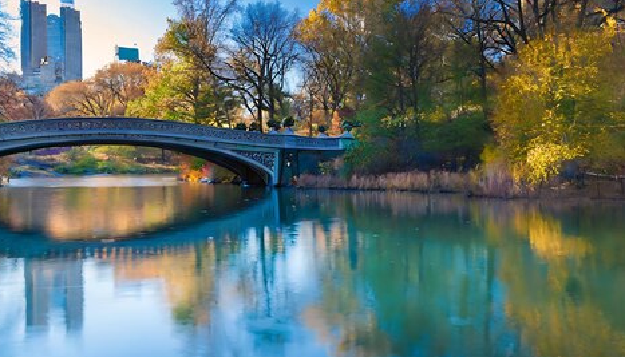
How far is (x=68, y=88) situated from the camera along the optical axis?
65.0m

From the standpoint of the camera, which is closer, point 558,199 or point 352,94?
point 558,199

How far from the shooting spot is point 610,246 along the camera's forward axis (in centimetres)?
1109

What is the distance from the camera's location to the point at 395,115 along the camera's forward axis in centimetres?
2928

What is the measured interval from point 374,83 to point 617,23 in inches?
418

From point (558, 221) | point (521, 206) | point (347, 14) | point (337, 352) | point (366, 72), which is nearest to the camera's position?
point (337, 352)

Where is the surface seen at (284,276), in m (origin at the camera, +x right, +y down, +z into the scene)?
(-0.42, 1.43, 8.66)

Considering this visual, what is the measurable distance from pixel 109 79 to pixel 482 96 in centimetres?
4535

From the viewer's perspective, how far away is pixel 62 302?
22.6 ft

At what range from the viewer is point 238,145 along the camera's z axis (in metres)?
30.4

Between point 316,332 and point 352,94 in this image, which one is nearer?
point 316,332

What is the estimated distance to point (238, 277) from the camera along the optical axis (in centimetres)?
855

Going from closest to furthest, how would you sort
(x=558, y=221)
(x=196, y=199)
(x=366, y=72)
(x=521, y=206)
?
(x=558, y=221)
(x=521, y=206)
(x=196, y=199)
(x=366, y=72)

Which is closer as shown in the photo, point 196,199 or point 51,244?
point 51,244

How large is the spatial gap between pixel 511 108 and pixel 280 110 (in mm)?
23674

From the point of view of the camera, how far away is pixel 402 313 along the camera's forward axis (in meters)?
6.50

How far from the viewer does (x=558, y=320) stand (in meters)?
6.25

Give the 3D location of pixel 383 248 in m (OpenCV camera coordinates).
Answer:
(1.33, 1.31, 11.29)

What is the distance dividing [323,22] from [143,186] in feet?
51.2

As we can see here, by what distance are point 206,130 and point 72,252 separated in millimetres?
18793

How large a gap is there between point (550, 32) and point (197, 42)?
2174 centimetres

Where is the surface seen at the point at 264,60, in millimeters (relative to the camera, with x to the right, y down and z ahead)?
(-2978, -7227, 36445)

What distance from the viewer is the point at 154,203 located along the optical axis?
2265 cm
